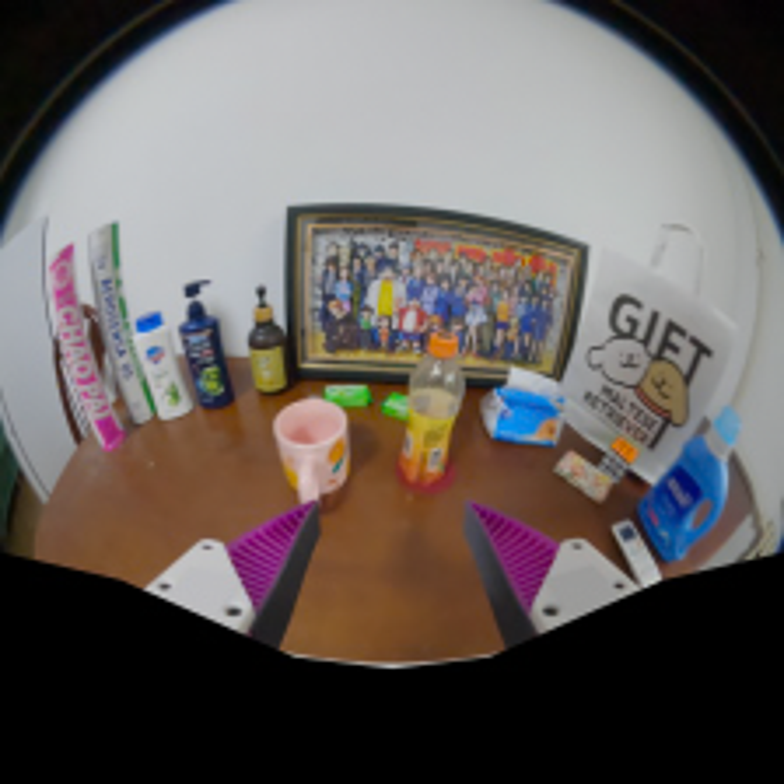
please estimate depth for the framed group photograph at (369, 288)
Options: 1169 mm | 561 mm | 2438 mm | 5083 mm
-> 561 mm
how long is the pink mug at (320, 428) actually, not in the image
Options: 194 mm | 56 mm | 85 mm | 128 mm
-> 128 mm
Find the distance between the pink mug at (320, 428) and the framed group photograph at (369, 288).
Options: 287 mm | 1390 mm | 486 mm | 822 mm
-> 287 mm
